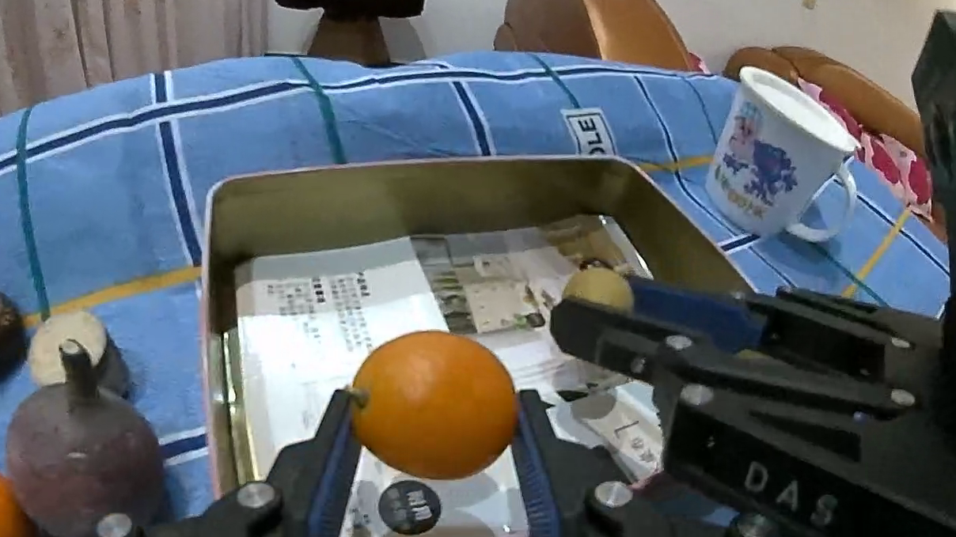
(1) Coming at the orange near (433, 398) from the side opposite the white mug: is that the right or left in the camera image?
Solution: left
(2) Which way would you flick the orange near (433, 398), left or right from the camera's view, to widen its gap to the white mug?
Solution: left
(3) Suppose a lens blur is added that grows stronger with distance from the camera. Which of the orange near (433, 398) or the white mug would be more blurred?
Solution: the white mug
